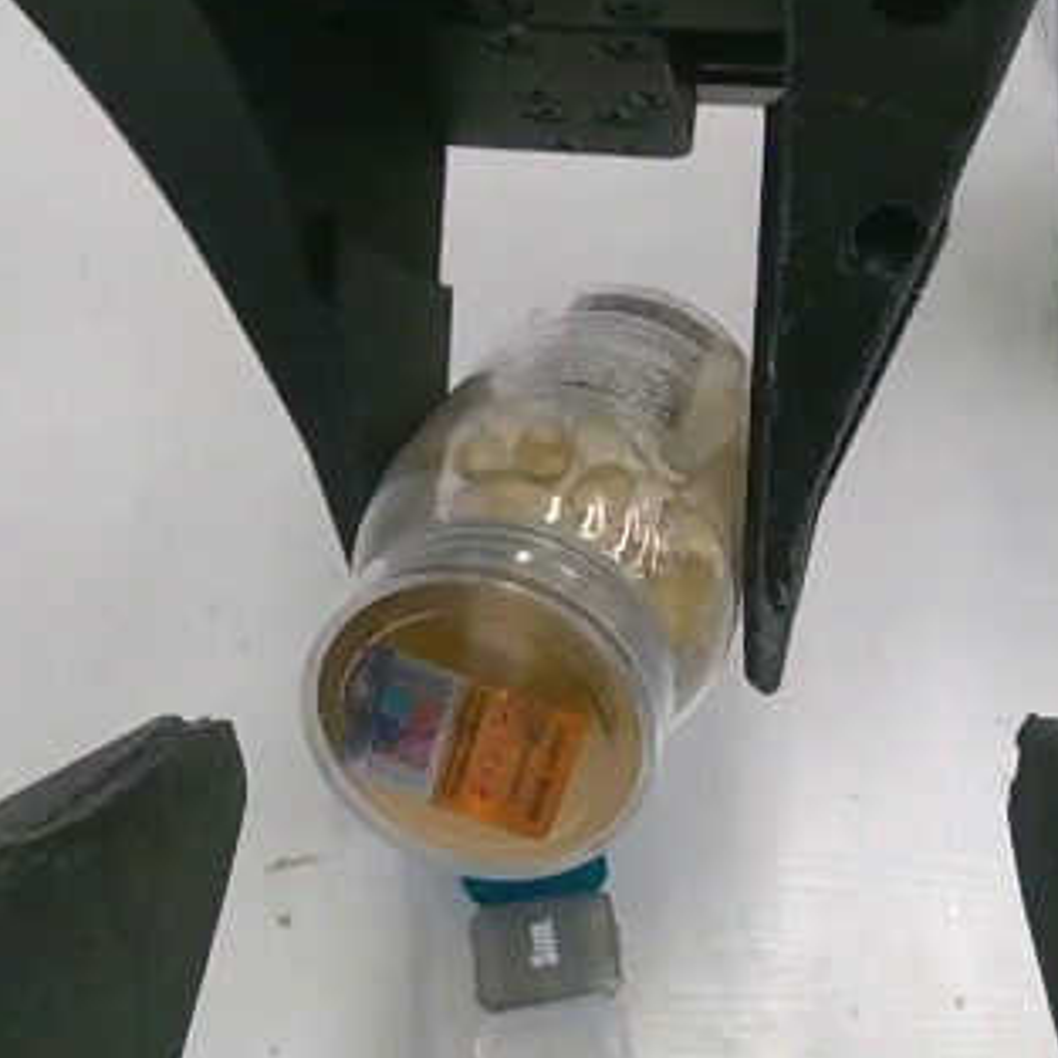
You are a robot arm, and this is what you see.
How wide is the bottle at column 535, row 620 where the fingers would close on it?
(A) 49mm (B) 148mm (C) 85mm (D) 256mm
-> A
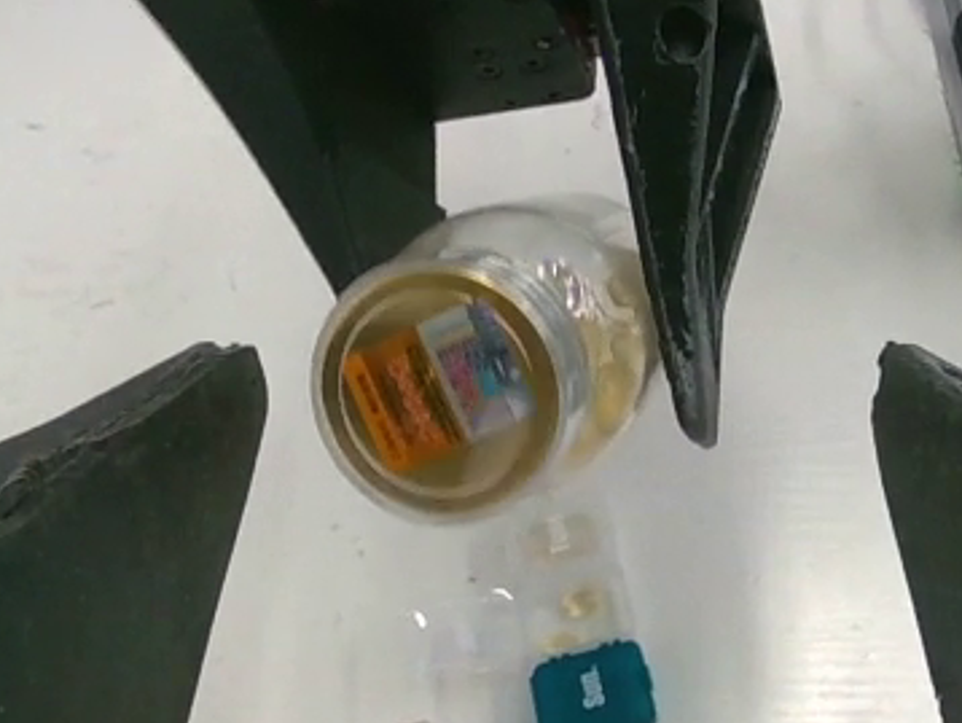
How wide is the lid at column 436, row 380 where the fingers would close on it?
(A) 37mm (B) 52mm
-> A
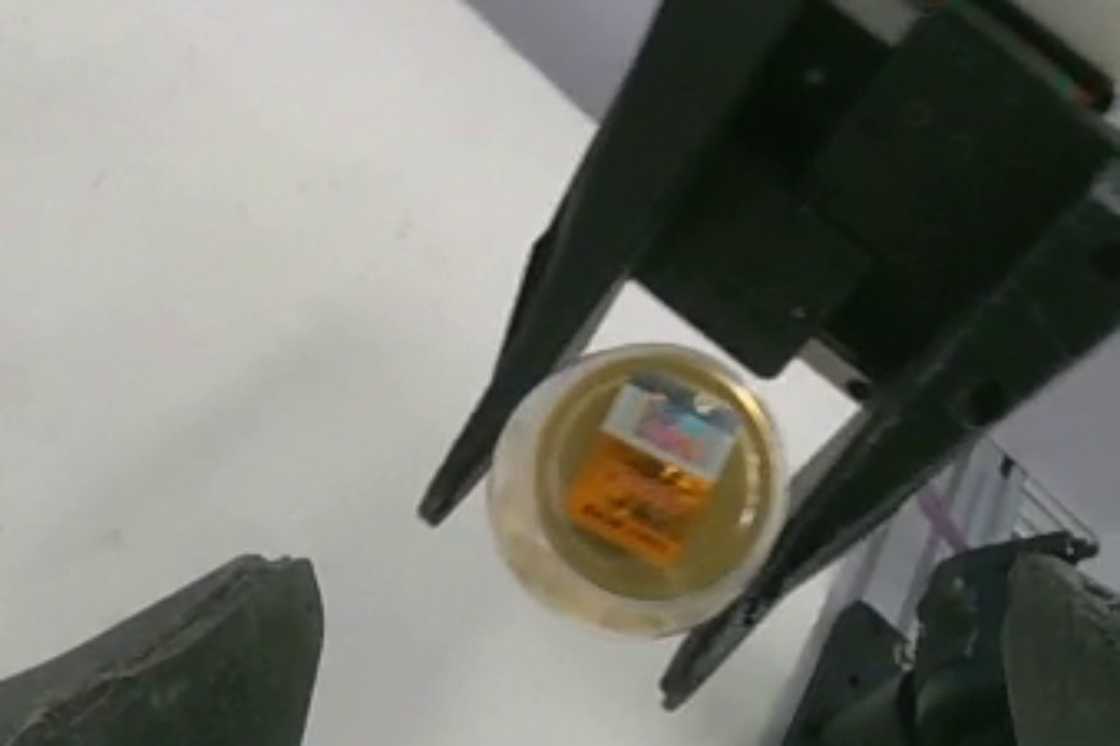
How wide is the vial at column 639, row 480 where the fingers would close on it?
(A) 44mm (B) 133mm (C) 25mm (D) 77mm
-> A
